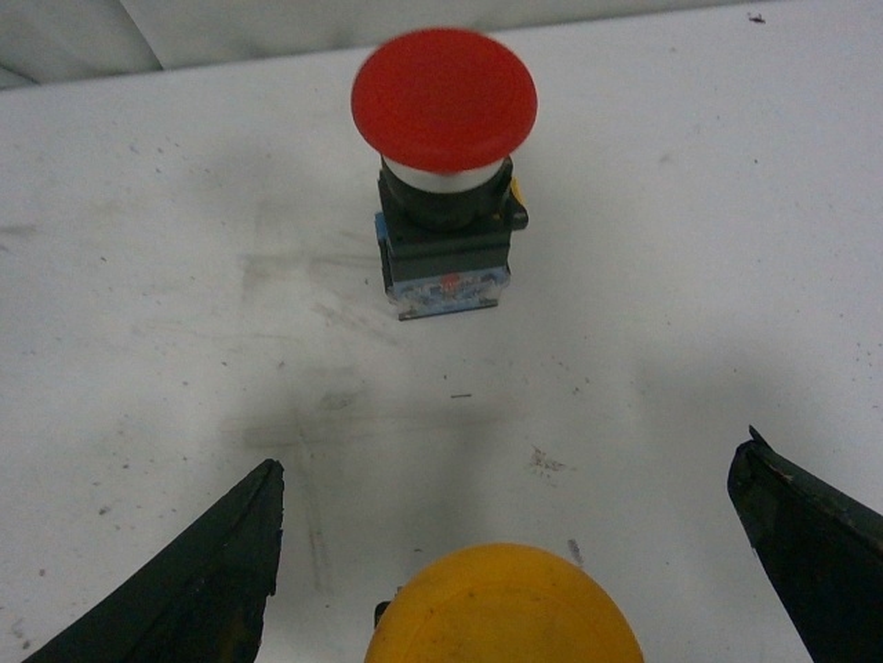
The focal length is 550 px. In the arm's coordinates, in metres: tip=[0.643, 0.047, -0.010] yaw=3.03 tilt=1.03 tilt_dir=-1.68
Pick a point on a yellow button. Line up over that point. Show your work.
Yellow button: at (504, 611)
Going straight down, the gripper lands at: (471, 518)
Gap right in the picture ≈ 0.000 m
Gap up in the picture ≈ -0.025 m
Picture right, in the arm's axes = (cos(yaw), sin(yaw)) = (cos(3.03), sin(3.03)) = (-0.994, 0.111)
Picture up, in the arm's axes = (-sin(yaw), cos(yaw)) = (-0.111, -0.994)
Move = gap right × picture right + gap up × picture up = 0.000 × (-0.994, 0.111) + (-0.025) × (-0.111, -0.994) = (0.003, 0.025) m
New position = tip + move = (0.643, 0.047) + (0.003, 0.025) = (0.646, 0.072) m
Length of the move = √(0.003² + 0.025²) = 0.025 m
Already lined up (within 0.02 m)? 0.025 ≥ 0.02, so no
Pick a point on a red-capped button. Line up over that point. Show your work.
Red-capped button: at (444, 97)
Going straight down, the gripper lands at: (471, 518)
Gap right in the picture ≈ -0.009 m
Gap up in the picture ≈ 0.067 m
Picture right, in the arm's axes = (cos(yaw), sin(yaw)) = (cos(3.03), sin(3.03)) = (-0.994, 0.111)
Picture up, in the arm's axes = (-sin(yaw), cos(yaw)) = (-0.111, -0.994)
Move = gap right × picture right + gap up × picture up = -0.009 × (-0.994, 0.111) + 0.067 × (-0.111, -0.994) = (0.002, -0.068) m
New position = tip + move = (0.643, 0.047) + (0.002, -0.068) = (0.645, -0.021) m
Length of the move = √(0.002² + (-0.068)²) = 0.068 m
Already lined up (within 0.02 m)? 0.068 ≥ 0.02, so no
